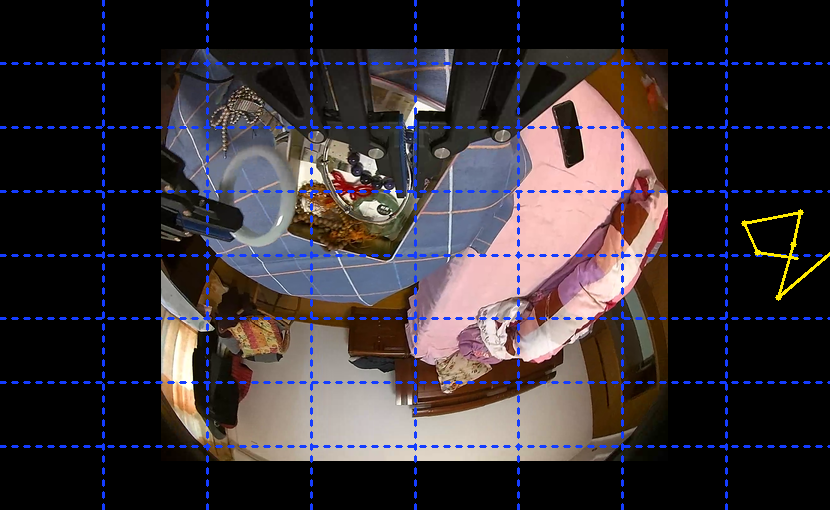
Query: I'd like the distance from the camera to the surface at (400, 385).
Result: about 138.5cm
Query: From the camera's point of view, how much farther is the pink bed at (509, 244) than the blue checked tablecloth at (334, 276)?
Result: about 19.1cm
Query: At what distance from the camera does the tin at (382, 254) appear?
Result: about 26.2cm
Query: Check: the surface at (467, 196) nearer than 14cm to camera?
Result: no
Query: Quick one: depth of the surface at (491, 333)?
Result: about 87.6cm
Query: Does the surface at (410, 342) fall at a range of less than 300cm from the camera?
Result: yes
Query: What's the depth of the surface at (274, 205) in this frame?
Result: about 23.3cm
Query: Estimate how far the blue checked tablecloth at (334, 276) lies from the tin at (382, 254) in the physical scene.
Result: about 14.5cm
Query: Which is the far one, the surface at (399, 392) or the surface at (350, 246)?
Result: the surface at (399, 392)
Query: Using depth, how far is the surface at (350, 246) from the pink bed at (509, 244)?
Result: about 47.2cm
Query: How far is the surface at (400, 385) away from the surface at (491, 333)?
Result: about 106.8cm
